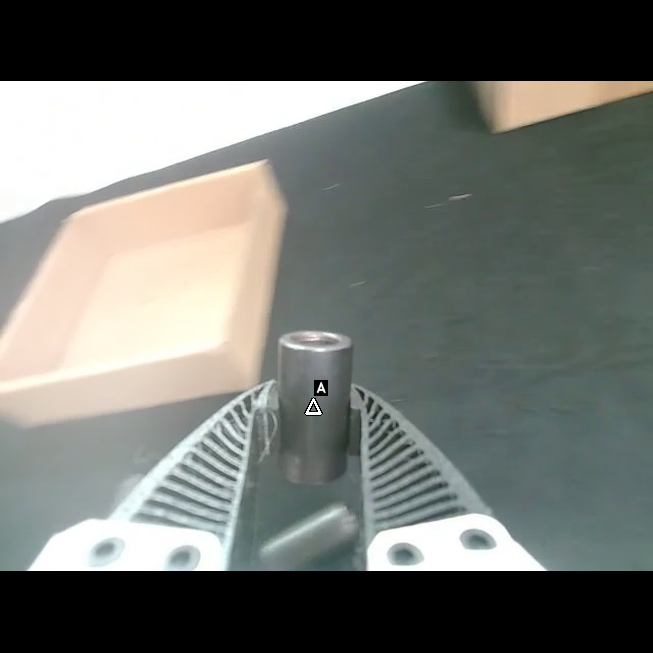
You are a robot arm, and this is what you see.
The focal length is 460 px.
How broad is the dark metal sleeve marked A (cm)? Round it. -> 2 centimeters
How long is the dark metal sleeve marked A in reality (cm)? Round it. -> 4 centimeters
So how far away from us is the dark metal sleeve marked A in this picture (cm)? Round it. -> 12 centimeters
